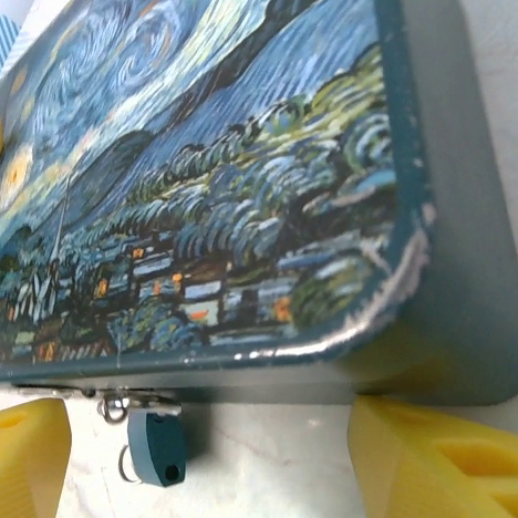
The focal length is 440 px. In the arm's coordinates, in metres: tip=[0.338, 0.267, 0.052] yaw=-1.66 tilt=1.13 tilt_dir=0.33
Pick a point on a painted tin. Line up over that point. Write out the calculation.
Painted tin: pixel (217, 187)
Spot straight below the gripper: (207, 419)
Gap right in the picture ≈ 0.032 m
Gap up in the picture ≈ 0.026 m
Picture right, in the arm's axes = (cos(yaw), sin(yaw)) = (cos(-1.66), sin(-1.66)) = (-0.089, -0.996)
Picture up, in the arm's axes = (-sin(yaw), cos(yaw)) = (0.996, -0.089)
Move = gap right * picture right + gap up * picture up = 0.032 * (-0.089, -0.996) + 0.026 * (0.996, -0.089) = (0.023, -0.034) m
New position = tip + move = (0.338, 0.267) + (0.023, -0.034) = (0.361, 0.233) m
Distance to move = sqrt(0.023^2 + (-0.034)^2) = 0.041 m
Lined up before the move (within 0.02 m)? 0.041 >= 0.02, so no
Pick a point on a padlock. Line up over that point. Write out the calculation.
Padlock: pixel (156, 448)
Spot straight below the gripper: (207, 419)
Gap right in the picture ≈ -0.038 m
Gap up in the picture ≈ -0.001 m
Picture right, in the arm's axes = (cos(yaw), sin(yaw)) = (cos(-1.66), sin(-1.66)) = (-0.089, -0.996)
Picture up, in the arm's axes = (-sin(yaw), cos(yaw)) = (0.996, -0.089)
Move = gap right * picture right + gap up * picture up = -0.038 * (-0.089, -0.996) + (-0.001) * (0.996, -0.089) = (0.002, 0.038) m
New position = tip + move = (0.338, 0.267) + (0.002, 0.038) = (0.340, 0.305) m
Distance to move = sqrt(0.002^2 + 0.038^2) = 0.038 m
Lined up before the move (within 0.02 m)? 0.038 >= 0.02, so no
